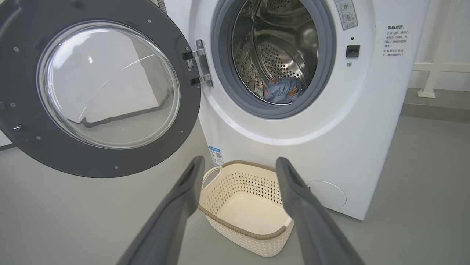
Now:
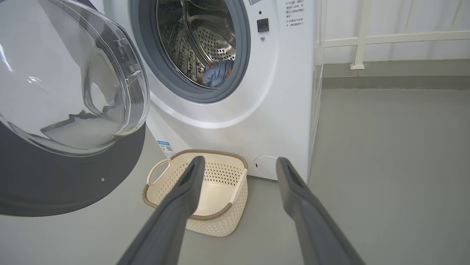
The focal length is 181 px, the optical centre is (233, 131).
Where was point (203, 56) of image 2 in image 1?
[263, 69]
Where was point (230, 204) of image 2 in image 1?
[284, 228]
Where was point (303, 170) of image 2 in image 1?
[364, 205]
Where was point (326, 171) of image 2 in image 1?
[387, 208]
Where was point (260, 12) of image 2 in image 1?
[352, 38]
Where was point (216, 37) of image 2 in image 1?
[280, 53]
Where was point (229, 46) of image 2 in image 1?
[291, 62]
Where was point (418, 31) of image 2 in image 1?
out of view
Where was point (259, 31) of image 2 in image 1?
[347, 56]
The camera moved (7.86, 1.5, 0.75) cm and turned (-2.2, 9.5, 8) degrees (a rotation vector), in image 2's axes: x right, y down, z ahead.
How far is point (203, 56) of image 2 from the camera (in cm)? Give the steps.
In image 1: (263, 69)
Lens distortion: small
Corrected for the turn = (263, 69) rotated by (2.2, -9.5, -8) degrees = (224, 60)
Shift in x = 224 - 203 = 21 px
Pixels from centre = 224 - 233 = -9 px
Depth = (focal length * move right - pixels from centre * move ahead) / shift = (181 * 7.86 - (-9) * 0.75) / 21 = (1422.66 - (-6.75)) / 21 = 1429.41 / 21 = 68.1 cm
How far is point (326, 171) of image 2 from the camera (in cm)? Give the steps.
In image 1: (387, 208)
Lens distortion: too large to triangulate
Depth: about 54.9 cm
